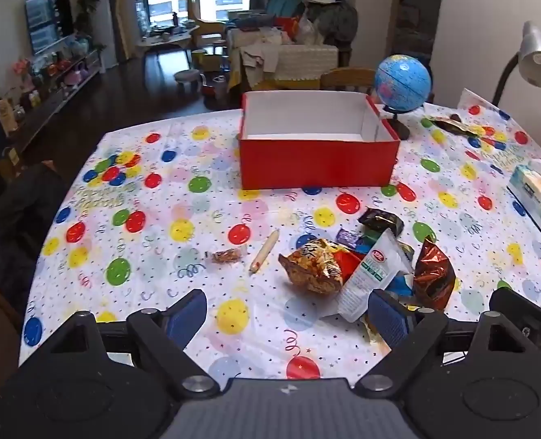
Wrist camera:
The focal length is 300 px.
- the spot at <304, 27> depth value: 2.03 meters
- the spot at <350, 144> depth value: 0.48 meters
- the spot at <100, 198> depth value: 0.54 meters
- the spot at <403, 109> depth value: 0.64 meters
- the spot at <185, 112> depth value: 2.48 meters
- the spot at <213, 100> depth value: 2.62 meters
